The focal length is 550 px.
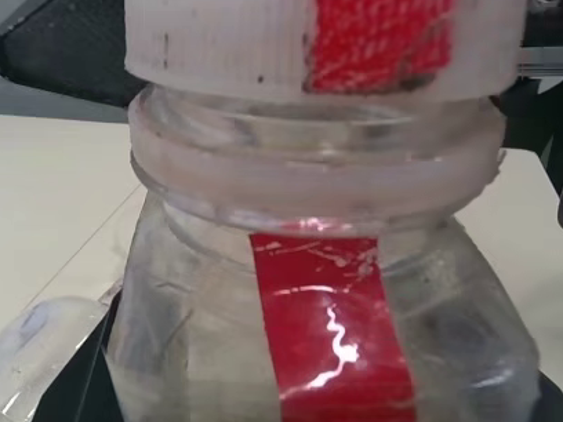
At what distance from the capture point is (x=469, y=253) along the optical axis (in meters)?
0.069

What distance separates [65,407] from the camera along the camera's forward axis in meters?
0.061

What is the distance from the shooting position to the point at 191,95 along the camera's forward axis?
6.1 cm

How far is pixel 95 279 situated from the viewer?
394 millimetres

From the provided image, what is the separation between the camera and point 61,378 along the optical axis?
6.8 cm
